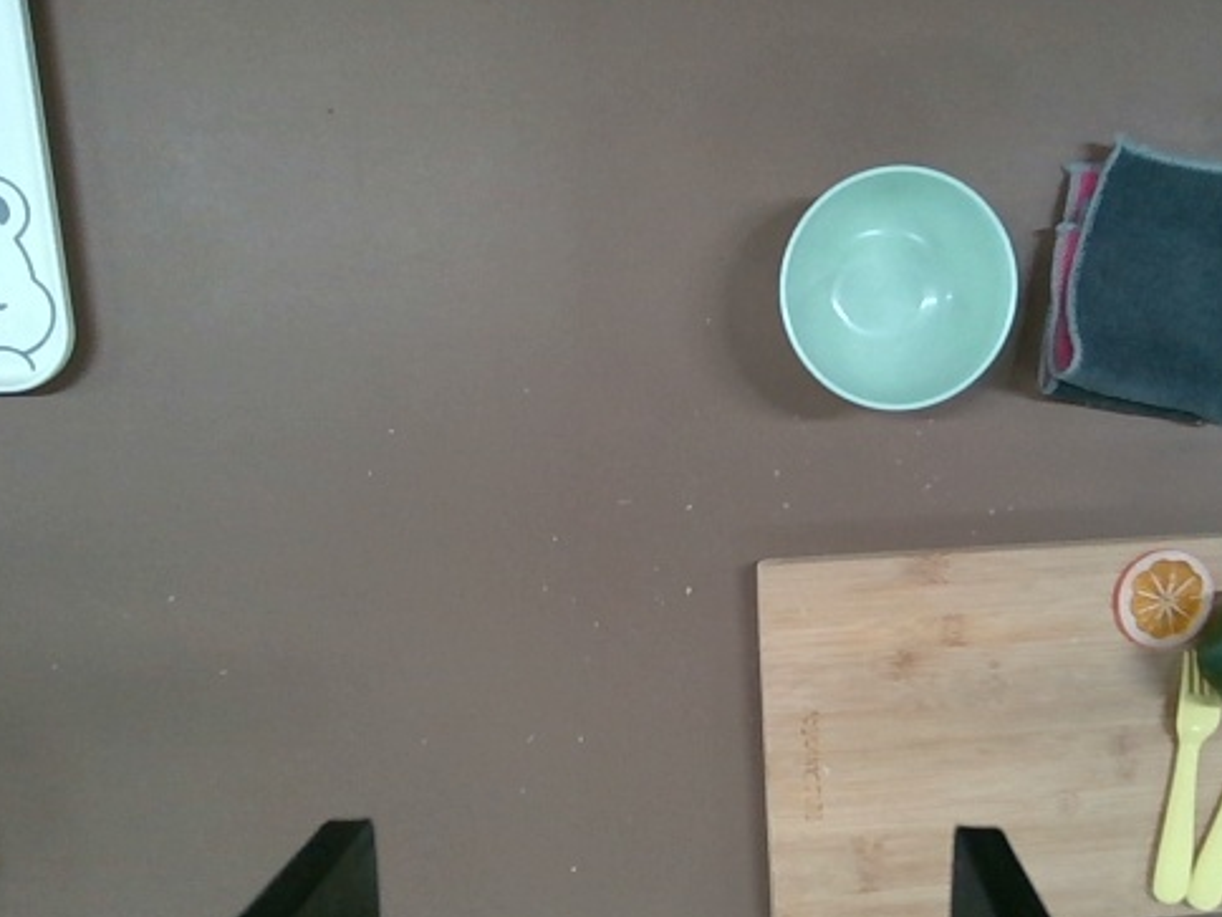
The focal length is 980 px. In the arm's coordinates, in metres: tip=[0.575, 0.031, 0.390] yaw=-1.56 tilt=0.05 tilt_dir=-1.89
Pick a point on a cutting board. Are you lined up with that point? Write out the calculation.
Cutting board: pixel (953, 685)
Going straight down, the gripper lands at: (681, 509)
Error right in the picture: about 0.155 m
Error up in the picture: about -0.105 m
Picture right, in the arm's axes = (cos(yaw), sin(yaw)) = (cos(-1.56), sin(-1.56)) = (0.011, -1.000)
Picture up, in the arm's axes = (-sin(yaw), cos(yaw)) = (1.000, 0.011)
Move = error right * picture right + error up * picture up = 0.155 * (0.011, -1.000) + (-0.105) * (1.000, 0.011) = (-0.103, -0.156) m
New position = tip + move = (0.575, 0.031) + (-0.103, -0.156) = (0.472, -0.125) m
Distance to move = sqrt((-0.103)^2 + (-0.156)^2) = 0.187 m
Lined up (within 0.02 m)? 0.187 >= 0.02, so no
